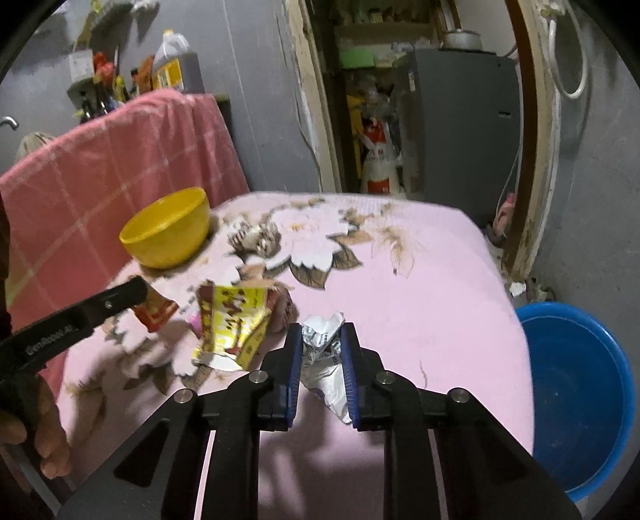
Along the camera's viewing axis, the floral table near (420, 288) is 0.166 m out.
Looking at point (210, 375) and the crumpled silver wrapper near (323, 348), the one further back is point (210, 375).
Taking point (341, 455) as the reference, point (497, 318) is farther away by 0.038 m.
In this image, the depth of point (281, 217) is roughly 0.268 m.
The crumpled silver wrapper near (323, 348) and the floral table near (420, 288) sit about 0.086 m from each other.
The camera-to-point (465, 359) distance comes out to 0.119 m.
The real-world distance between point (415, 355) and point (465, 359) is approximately 0.032 m.
